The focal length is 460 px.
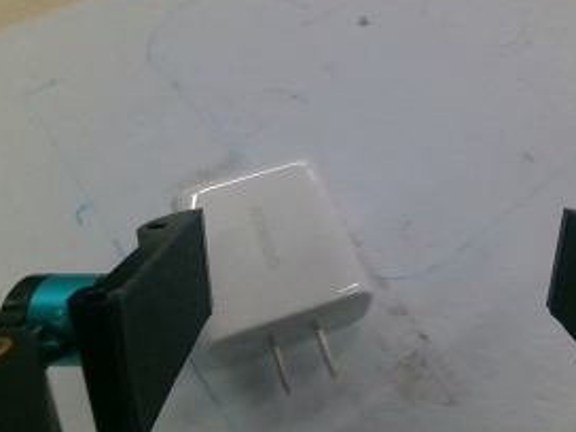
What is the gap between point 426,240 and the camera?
155 mm

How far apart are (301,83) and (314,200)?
83mm

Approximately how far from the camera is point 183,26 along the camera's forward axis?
0.221 metres

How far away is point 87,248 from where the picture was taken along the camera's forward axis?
6.37 inches

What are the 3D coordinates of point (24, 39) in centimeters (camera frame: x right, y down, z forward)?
(-11.7, -7.9, 22.1)

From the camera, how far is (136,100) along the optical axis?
0.197 meters

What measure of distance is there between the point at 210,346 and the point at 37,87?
0.156m

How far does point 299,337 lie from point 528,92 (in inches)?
5.71

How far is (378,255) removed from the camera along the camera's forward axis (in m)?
0.154

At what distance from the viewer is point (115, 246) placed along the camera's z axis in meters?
0.162

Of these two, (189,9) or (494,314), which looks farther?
(189,9)

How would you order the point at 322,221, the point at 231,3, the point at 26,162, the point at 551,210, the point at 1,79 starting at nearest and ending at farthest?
1. the point at 322,221
2. the point at 551,210
3. the point at 26,162
4. the point at 1,79
5. the point at 231,3

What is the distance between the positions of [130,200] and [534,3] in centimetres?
21.1

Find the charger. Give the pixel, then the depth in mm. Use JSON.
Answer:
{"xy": [276, 257], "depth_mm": 124}

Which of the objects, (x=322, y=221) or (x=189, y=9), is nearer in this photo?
(x=322, y=221)

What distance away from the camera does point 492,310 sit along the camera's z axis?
0.462 ft

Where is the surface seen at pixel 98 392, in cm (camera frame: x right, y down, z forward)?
(-2.8, 2.7, 7.2)

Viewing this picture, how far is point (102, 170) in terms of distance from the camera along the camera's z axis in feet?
0.588
